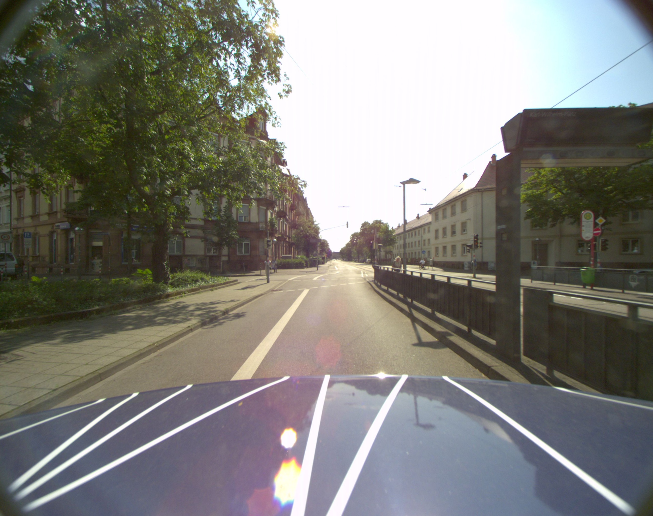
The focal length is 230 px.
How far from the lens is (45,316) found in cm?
493

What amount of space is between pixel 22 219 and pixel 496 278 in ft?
124

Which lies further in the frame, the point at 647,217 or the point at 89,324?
the point at 647,217

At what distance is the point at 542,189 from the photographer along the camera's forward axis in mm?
21767

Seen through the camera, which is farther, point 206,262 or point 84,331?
point 206,262

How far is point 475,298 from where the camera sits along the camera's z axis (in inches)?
363

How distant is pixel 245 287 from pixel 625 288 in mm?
17349

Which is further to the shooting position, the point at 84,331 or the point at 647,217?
the point at 647,217

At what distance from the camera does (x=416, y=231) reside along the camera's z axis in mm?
64710

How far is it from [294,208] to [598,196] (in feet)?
130

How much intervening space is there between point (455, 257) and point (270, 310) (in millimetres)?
33222

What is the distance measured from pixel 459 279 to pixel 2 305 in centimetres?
2112

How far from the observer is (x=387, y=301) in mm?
7929

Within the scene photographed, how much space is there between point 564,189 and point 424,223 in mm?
34315

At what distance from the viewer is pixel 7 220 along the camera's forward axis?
958 inches

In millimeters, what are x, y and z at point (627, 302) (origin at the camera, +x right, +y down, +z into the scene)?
(10131, 1430, 7761)

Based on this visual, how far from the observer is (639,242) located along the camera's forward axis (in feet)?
74.5

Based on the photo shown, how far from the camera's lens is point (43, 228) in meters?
21.2

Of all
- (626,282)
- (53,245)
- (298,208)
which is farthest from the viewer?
(298,208)

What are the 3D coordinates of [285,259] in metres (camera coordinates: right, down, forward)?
(-5.70, -0.09, 30.59)

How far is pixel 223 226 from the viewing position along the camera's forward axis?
20.9m

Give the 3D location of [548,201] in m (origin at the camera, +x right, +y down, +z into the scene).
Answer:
(20.53, -5.51, 21.37)

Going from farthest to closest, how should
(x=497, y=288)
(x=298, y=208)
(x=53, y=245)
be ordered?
(x=298, y=208) → (x=53, y=245) → (x=497, y=288)
